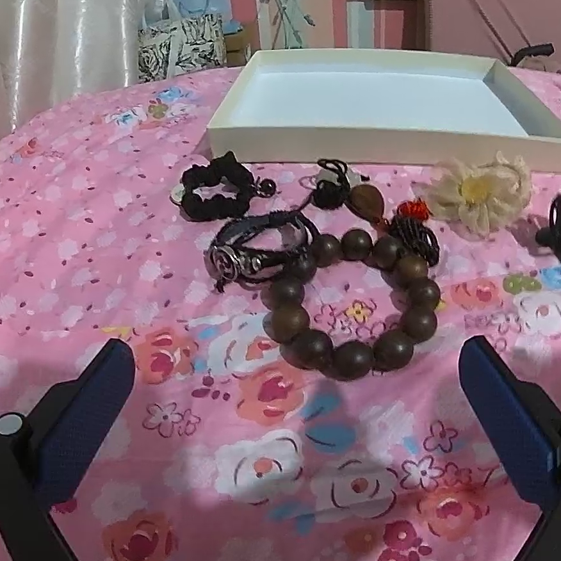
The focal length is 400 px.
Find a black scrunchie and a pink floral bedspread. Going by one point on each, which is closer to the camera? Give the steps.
Black scrunchie: at (225, 168), depth ≈ 29.9 cm
Pink floral bedspread: at (257, 506), depth ≈ 12.8 cm
Compare the depths: 12.8 < 29.9
Closer: pink floral bedspread
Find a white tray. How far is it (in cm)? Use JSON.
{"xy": [296, 105], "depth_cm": 41.4}
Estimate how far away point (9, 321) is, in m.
0.199
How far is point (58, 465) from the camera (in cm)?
6.0
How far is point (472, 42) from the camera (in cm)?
105.0
